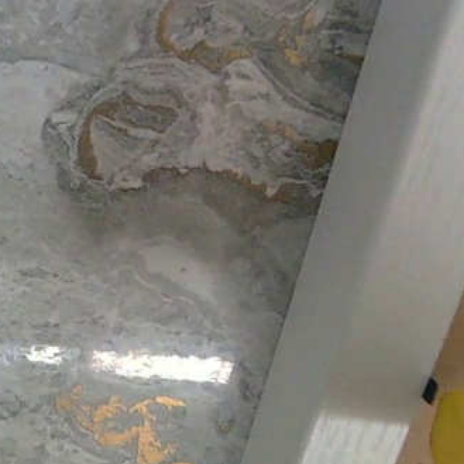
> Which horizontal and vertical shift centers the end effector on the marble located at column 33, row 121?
0.028 m left and 0.043 m up
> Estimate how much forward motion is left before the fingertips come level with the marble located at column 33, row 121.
0.030 m
